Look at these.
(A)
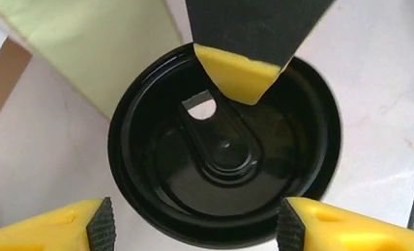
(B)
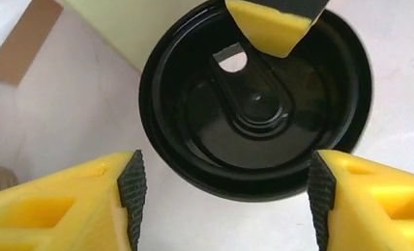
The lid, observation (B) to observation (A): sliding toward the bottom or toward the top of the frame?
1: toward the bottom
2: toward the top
1
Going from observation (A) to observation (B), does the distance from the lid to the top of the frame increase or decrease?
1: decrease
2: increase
1
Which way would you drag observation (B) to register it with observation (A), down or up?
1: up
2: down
2
